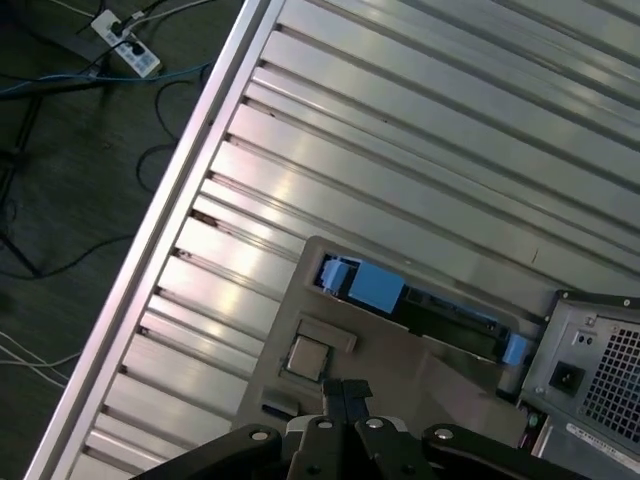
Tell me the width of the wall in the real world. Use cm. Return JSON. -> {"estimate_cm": null}
